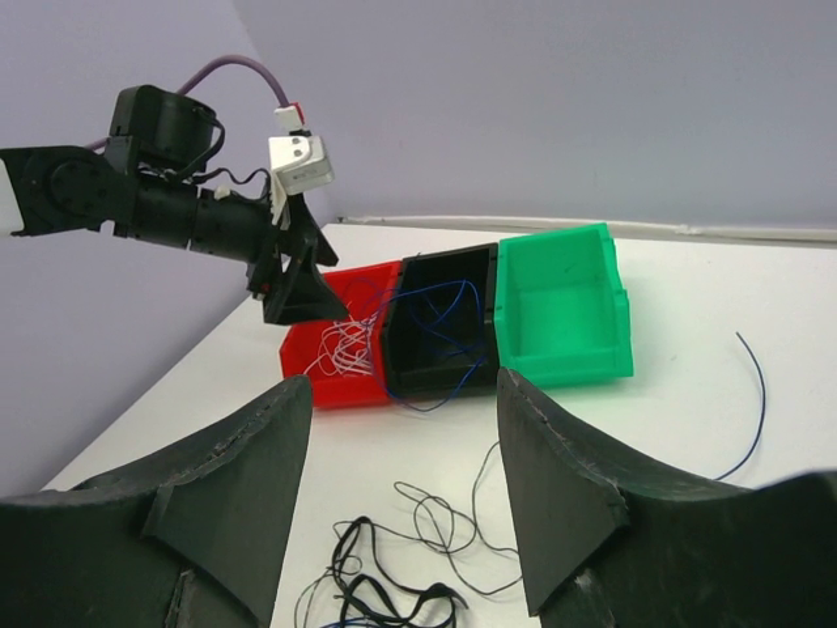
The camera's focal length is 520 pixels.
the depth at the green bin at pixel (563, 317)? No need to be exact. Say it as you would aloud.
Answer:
Fifty-eight centimetres.
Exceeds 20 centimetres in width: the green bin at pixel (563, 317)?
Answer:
Nope.
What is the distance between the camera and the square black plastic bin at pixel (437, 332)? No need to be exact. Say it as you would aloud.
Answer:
Sixty-two centimetres.
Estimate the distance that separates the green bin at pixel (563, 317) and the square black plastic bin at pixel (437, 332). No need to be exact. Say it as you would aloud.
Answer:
Fifteen centimetres.
